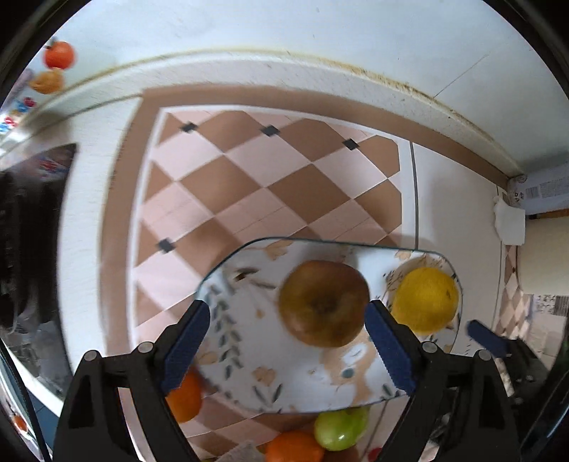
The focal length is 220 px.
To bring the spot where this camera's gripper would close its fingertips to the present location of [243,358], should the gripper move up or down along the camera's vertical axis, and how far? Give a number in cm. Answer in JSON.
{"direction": "down", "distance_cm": 7.0}

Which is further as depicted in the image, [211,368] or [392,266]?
[392,266]

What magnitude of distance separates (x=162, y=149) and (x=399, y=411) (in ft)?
1.42

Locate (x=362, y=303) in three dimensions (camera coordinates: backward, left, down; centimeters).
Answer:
(-13.2, -5.0, 4.1)

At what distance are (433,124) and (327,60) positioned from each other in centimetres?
16.6

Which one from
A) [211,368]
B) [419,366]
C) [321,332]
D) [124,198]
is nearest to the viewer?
[419,366]

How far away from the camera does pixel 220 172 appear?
0.617ft

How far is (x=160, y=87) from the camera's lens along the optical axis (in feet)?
0.58

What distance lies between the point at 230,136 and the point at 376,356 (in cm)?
26.6

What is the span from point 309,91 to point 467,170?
25.7 cm

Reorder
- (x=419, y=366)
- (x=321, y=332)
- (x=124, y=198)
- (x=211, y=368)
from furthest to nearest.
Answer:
(x=124, y=198), (x=211, y=368), (x=321, y=332), (x=419, y=366)

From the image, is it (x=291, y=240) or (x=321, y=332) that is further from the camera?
(x=291, y=240)

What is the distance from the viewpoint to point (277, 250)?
168 mm

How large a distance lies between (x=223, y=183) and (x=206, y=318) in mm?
126

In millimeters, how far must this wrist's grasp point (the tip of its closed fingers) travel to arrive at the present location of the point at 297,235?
76

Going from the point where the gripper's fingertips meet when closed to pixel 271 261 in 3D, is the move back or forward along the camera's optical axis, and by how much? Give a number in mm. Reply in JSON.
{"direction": "forward", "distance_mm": 42}

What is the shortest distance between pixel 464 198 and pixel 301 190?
0.784ft

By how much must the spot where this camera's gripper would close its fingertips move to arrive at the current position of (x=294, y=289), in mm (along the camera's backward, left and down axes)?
(-4, -6, -4)

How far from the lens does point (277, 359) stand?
178 millimetres

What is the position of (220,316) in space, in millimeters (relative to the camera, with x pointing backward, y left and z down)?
(-167, 54, 62)

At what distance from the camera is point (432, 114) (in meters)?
0.19

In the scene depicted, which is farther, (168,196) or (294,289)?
(168,196)

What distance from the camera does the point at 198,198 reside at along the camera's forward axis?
0.18 meters

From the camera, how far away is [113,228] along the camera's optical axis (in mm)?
171

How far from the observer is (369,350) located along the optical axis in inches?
7.43

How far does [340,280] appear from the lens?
13.2cm

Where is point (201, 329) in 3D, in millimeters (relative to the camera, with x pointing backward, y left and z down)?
(-96, 42, 44)
